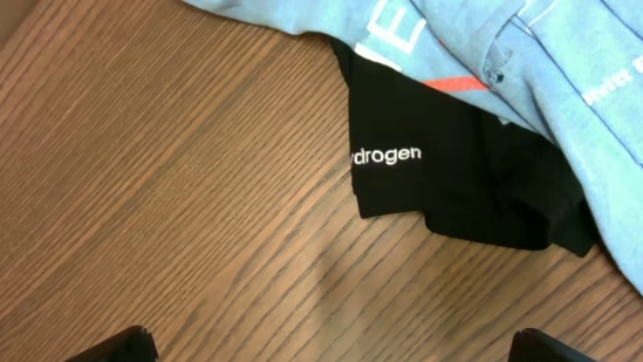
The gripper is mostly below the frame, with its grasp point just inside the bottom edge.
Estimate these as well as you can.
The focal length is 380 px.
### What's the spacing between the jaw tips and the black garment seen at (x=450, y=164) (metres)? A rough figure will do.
0.15 metres

